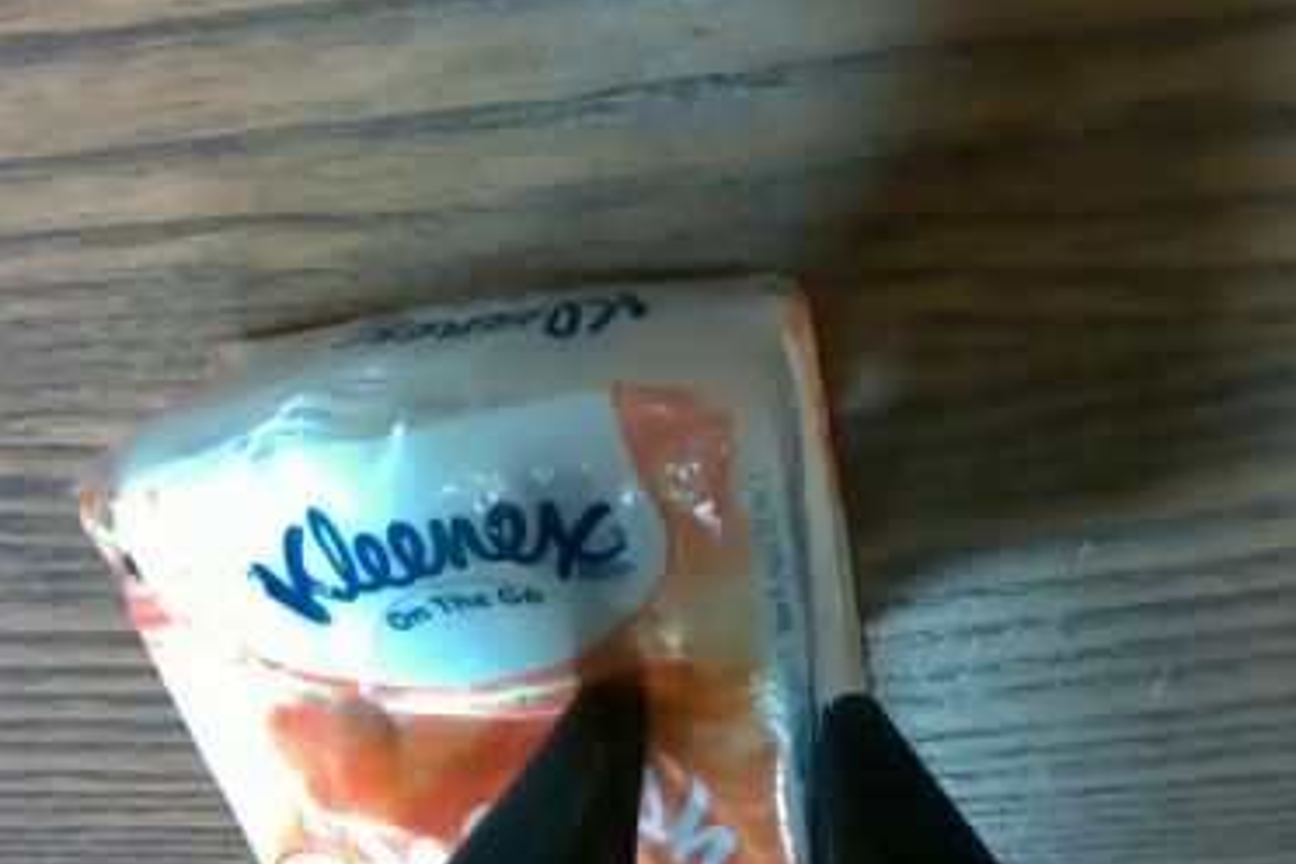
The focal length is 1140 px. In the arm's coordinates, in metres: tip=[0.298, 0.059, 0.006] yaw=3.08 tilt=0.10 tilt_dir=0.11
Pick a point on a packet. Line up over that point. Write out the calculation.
Packet: at (475, 506)
Going straight down, the gripper lands at: (737, 747)
Offset right in the image ≈ -0.019 m
Offset up in the image ≈ 0.027 m
Image right, in the arm's axes = (cos(yaw), sin(yaw)) = (cos(3.08), sin(3.08)) = (-0.998, 0.062)
Image up, in the arm's axes = (-sin(yaw), cos(yaw)) = (-0.062, -0.998)
Move = offset right · image right + offset up · image up = -0.019 · (-0.998, 0.062) + 0.027 · (-0.062, -0.998) = (0.017, -0.028) m
Goal = tip + move = (0.298, 0.059) + (0.017, -0.028) = (0.315, 0.031) m
Length of the move = √(0.017² + (-0.028)²) = 0.033 m
Lined up to begin with (within 0.02 m)? 0.033 ≥ 0.02, so no
